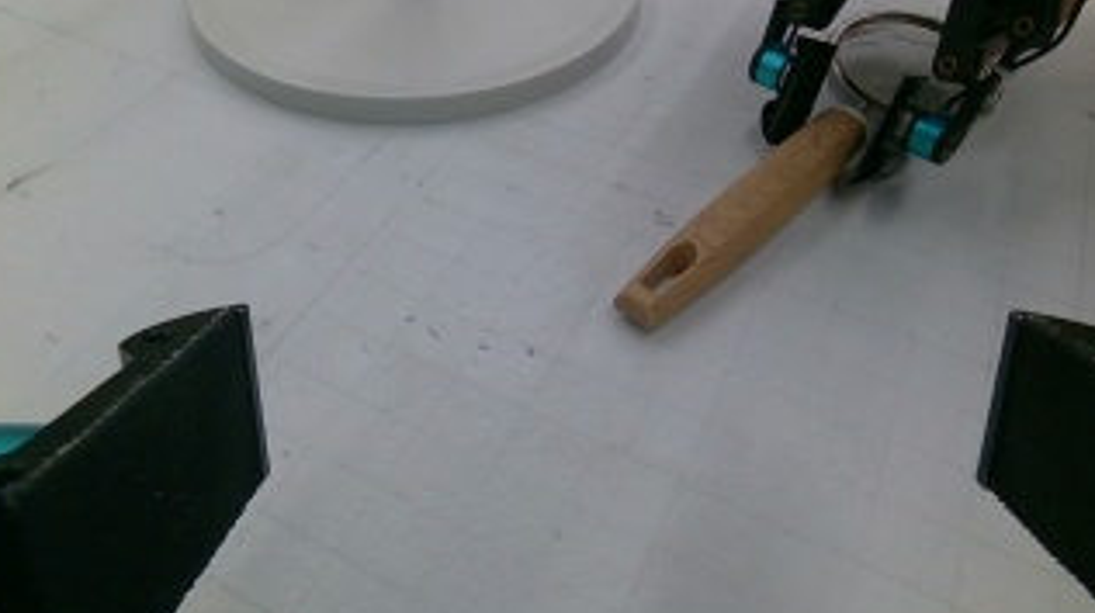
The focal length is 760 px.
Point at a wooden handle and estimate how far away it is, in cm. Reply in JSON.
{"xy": [798, 167], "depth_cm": 26.0}
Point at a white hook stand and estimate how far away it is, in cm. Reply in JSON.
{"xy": [372, 22], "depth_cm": 32.4}
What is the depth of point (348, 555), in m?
0.19
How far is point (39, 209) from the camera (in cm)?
26.3
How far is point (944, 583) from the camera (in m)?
0.19
